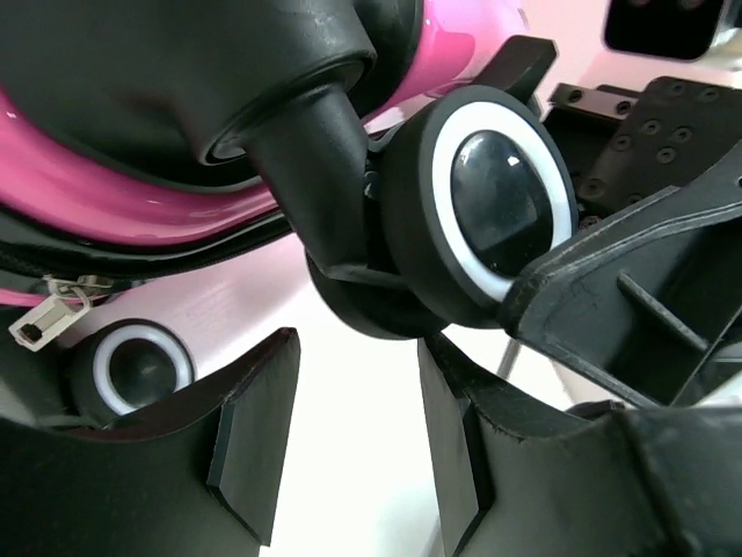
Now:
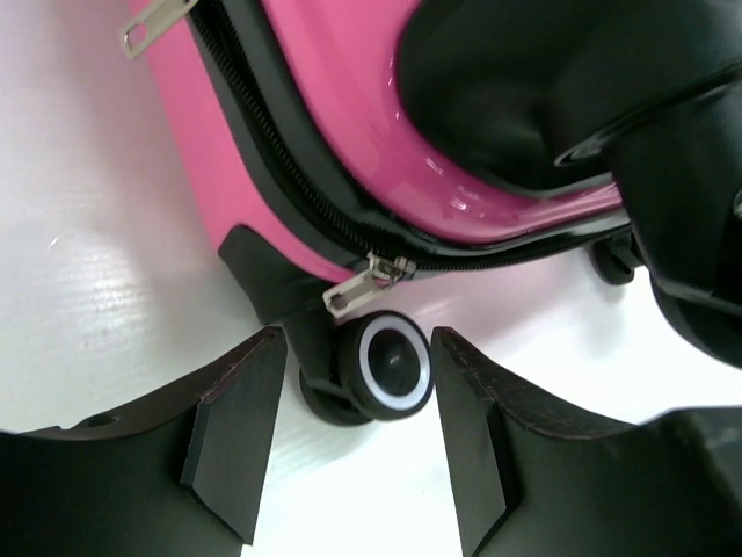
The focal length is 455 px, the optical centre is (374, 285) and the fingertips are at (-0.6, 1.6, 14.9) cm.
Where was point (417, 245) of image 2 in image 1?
[107, 258]
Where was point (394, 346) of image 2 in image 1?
[142, 355]
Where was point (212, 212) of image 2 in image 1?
out of view
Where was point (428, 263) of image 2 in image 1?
[125, 276]
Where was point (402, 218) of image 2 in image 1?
[74, 233]
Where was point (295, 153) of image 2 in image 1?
out of view
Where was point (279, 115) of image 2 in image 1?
out of view
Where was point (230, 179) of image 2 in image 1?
out of view
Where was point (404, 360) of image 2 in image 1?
[160, 366]
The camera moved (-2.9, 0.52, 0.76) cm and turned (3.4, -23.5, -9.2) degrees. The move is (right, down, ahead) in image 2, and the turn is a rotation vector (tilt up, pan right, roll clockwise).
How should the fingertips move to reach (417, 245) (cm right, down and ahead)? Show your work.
In image 1: (107, 258)
Lens distortion: small
With the camera's turn undone = (107, 258) rotated by (-3.4, 23.5, 9.2) degrees = (323, 264)
Shift in x = 323 - 417 = -94 px
Pixels from centre = 323 - 374 = -51 px
Depth = (focal length · move right - pixels from centre · move ahead) / shift = (455 · (-2.9) - (-51) · 0.76) / (-94) = (-1319.5 - (-38.76)) / (-94) = -1280.74 / (-94) = 13.6 cm
Right of the camera = (x - centre x) · depth / focal length = (417 - 374) · 13.6 / 455 = 1.3 cm
Down from the camera = (y - centre y) · depth / focal length = (245 - 285) · 13.6 / 455 = -1.2 cm
From the fingertips = (right, down, depth) - fingertips = (1.3, -1.2, 13.6) - (-0.6, 1.6, 14.9) = (1.9, -2.8, -1.3) cm
Between the fingers? no
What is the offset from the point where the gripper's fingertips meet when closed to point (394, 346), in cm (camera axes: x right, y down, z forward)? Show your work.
In image 1: (142, 355)
Lens distortion: small
With the camera's turn undone = (142, 355) rotated by (-3.4, 23.5, 9.2) degrees = (335, 354)
Shift in x = 335 - 394 = -59 px
Pixels from centre = 335 - 374 = -39 px
Depth = (focal length · move right - pixels from centre · move ahead) / shift = (455 · (-2.9) - (-39) · 0.76) / (-59) = (-1319.5 - (-29.64)) / (-59) = -1289.86 / (-59) = 21.9 cm
Right of the camera = (x - centre x) · depth / focal length = (394 - 374) · 21.9 / 455 = 1.0 cm
Down from the camera = (y - centre y) · depth / focal length = (346 - 285) · 21.9 / 455 = 2.9 cm
From the fingertips = (right, down, depth) - fingertips = (1.0, 2.9, 21.9) - (-0.6, 1.6, 14.9) = (1.6, 1.3, 7.0) cm
Between the fingers? no
